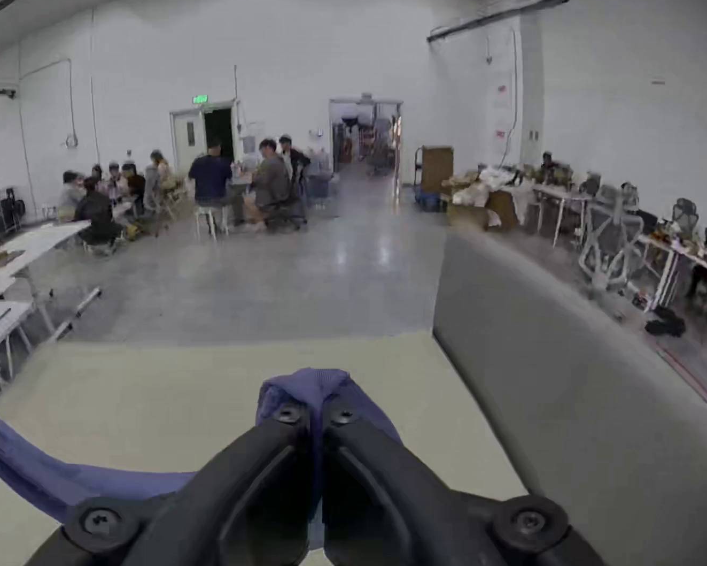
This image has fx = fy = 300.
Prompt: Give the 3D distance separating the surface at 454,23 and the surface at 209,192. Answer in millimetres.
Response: 6758 millimetres.

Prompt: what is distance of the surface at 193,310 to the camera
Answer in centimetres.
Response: 225.6 centimetres.

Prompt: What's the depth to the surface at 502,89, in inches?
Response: 231.6 inches.

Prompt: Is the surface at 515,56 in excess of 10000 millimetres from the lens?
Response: No.

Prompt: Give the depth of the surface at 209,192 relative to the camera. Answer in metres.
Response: 3.356 metres.

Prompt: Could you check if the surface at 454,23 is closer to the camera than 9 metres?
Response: Yes.

